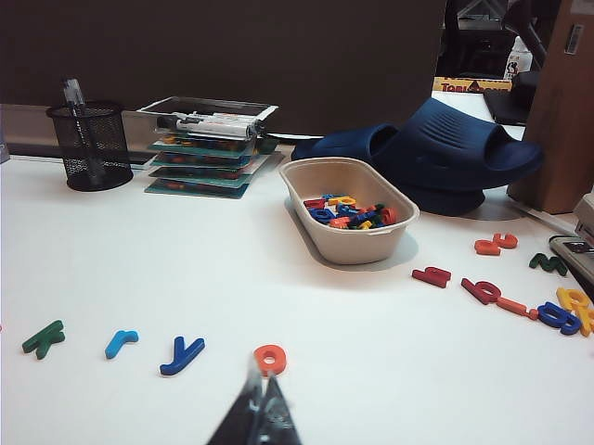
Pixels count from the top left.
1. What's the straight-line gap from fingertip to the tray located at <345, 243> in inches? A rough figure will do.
About 12 inches
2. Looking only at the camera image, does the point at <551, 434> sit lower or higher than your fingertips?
Lower
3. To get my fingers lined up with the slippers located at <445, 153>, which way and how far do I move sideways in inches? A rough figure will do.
Right 7 inches
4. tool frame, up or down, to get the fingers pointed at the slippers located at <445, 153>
Down
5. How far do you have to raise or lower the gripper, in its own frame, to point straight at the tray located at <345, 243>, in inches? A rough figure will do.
Down 5 inches
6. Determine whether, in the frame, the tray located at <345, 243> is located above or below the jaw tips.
Above
